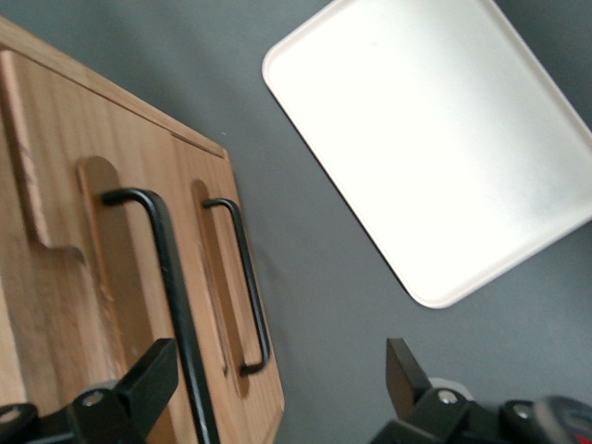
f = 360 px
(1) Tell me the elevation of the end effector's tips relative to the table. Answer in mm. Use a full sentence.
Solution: The fingertips are 296 mm off the table.
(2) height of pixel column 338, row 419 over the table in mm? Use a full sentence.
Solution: Measured up from the table, pixel column 338, row 419 is at 0 mm.
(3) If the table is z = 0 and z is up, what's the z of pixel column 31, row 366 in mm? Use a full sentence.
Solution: Relative to the table, the height of pixel column 31, row 366 is 325 mm.
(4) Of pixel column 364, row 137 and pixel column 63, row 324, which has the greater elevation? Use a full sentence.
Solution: The one that's higher is pixel column 63, row 324.
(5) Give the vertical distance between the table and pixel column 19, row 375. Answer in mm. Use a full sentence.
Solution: Pixel column 19, row 375 is 330 mm above the table.
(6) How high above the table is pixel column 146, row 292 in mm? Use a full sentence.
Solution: Pixel column 146, row 292 is 247 mm above the table.
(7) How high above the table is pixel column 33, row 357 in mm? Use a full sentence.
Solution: Measured up from the table, pixel column 33, row 357 is at 323 mm.
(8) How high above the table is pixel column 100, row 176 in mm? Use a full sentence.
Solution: Measured up from the table, pixel column 100, row 176 is at 263 mm.
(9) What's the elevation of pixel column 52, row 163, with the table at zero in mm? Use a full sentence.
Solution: Pixel column 52, row 163 is 295 mm above the table.
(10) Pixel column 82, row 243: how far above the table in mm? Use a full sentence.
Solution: Measured up from the table, pixel column 82, row 243 is at 288 mm.
